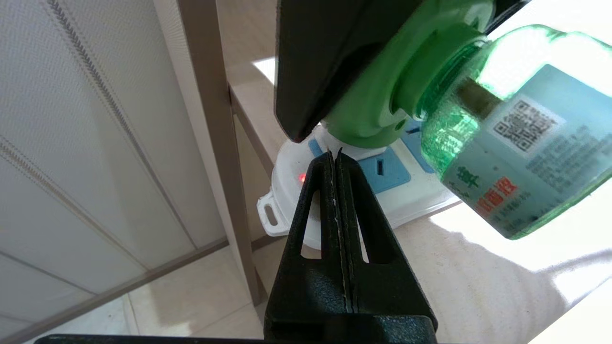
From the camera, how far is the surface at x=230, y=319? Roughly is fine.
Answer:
82 centimetres.
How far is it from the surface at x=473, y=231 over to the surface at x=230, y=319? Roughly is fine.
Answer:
78 centimetres.
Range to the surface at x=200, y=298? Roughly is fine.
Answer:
83 centimetres.
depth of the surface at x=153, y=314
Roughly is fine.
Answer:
80 centimetres.
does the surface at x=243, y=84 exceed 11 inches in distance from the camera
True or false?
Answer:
False.
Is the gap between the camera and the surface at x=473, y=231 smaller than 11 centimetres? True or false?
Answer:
False.
